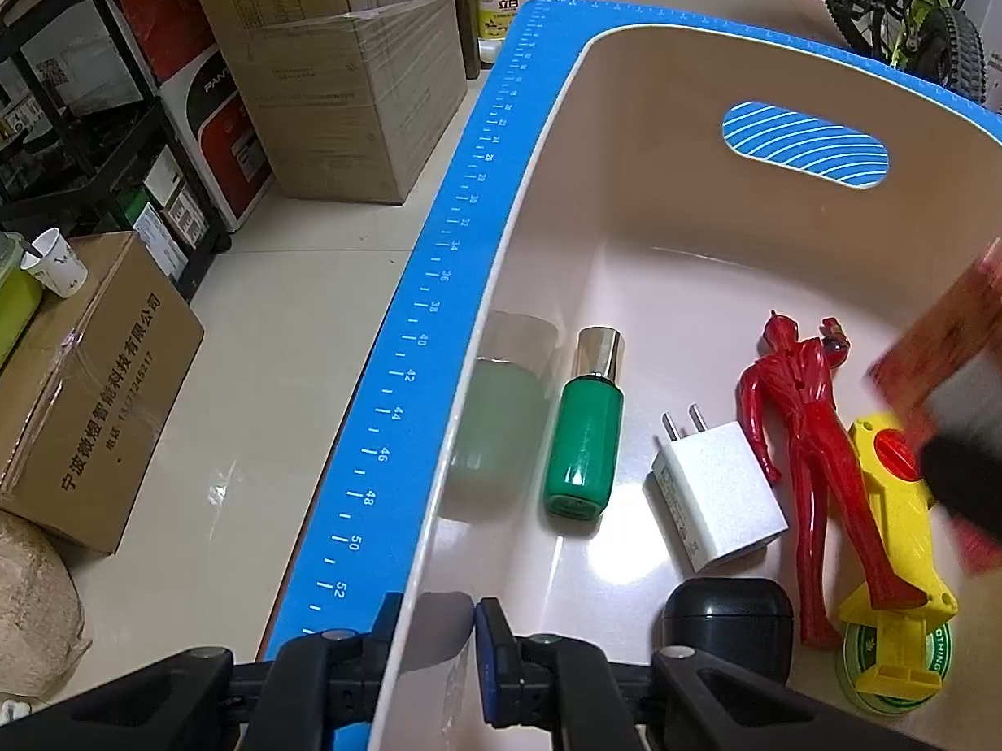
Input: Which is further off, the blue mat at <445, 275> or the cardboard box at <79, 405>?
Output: The cardboard box
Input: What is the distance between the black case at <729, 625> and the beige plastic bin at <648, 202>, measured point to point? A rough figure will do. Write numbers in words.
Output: Nineteen centimetres
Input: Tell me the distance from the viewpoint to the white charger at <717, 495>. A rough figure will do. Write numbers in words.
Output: Nineteen centimetres
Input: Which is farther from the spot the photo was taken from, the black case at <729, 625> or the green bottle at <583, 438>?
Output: The green bottle
